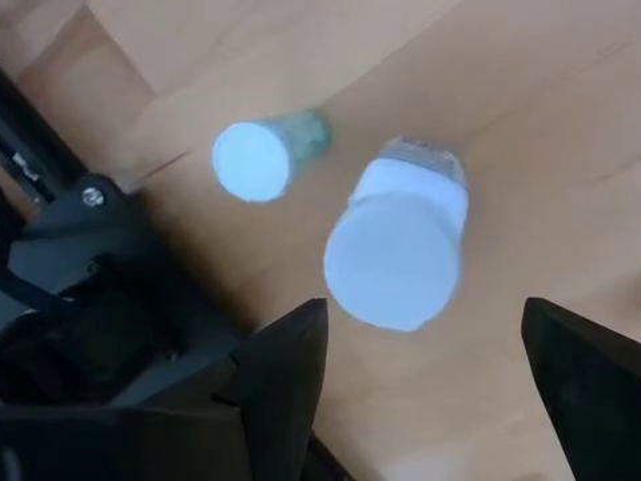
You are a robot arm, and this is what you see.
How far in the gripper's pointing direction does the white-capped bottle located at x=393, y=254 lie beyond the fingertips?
0.8 in
